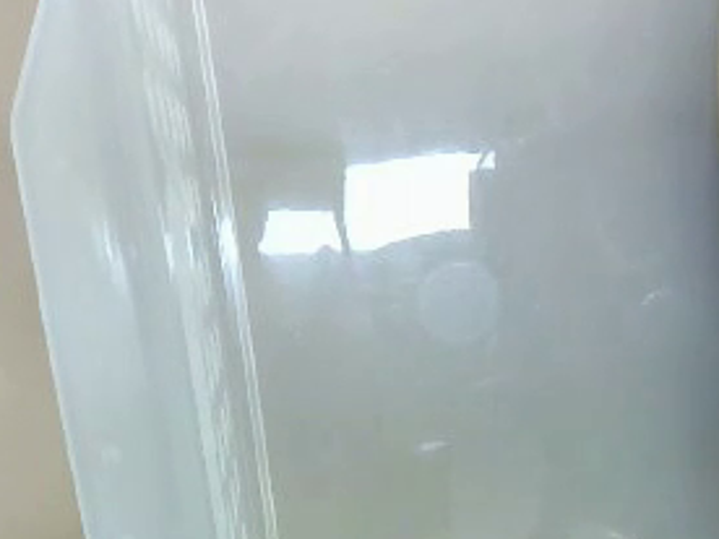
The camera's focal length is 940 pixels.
[request] Calculate the distance from the point at (x=269, y=259) to the point at (x=514, y=170). Use centimetres.
[reply] approx 5.8 centimeters
[request] Along the viewing direction, how far away is the point at (x=715, y=516)? Use centimetres.
[reply] 22.1 centimeters or so.
[request] I'd like to know which is nearer the camera: the point at (x=152, y=420) or the point at (x=384, y=493).
[reply] That's the point at (x=152, y=420).
